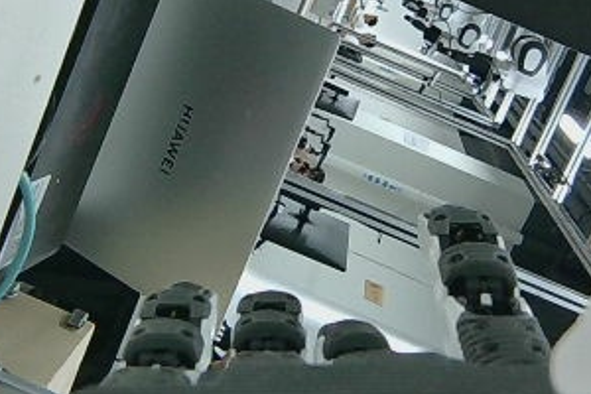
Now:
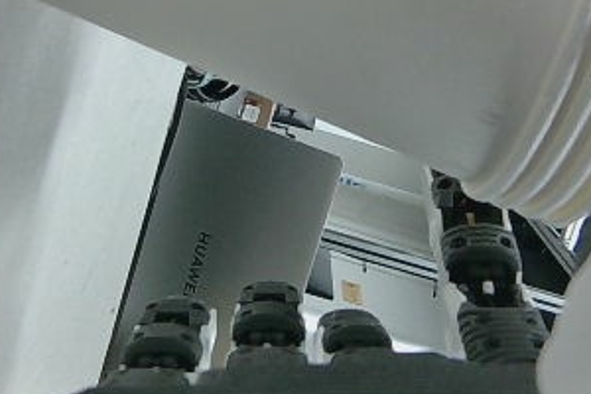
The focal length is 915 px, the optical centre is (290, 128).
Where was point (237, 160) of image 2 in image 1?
[229, 30]
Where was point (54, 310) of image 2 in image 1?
out of view
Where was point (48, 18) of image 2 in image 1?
out of view
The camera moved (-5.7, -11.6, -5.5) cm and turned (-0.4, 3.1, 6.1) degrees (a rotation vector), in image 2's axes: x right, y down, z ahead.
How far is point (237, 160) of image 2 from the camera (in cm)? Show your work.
Same point in image 1: (229, 30)
Lens distortion: small
Without the rotation = (229, 30) rotated by (0.4, -3.1, -6.1) degrees = (169, 33)
Disparity in y = 33 - 160 = -127 px
Pixels from centre = 33 - 128 = -95 px
Depth = (focal length × move down - pixels from centre × move ahead) / disparity = (915 × (-11.6) - (-95) × (-5.5)) / (-127) = (-10614 - 522.5) / (-127) = -11136.5 / (-127) = 87.7 cm
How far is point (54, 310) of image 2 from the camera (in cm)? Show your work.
Same point in image 1: out of view, so can't triangulate
Depth ≈ 34.3 cm
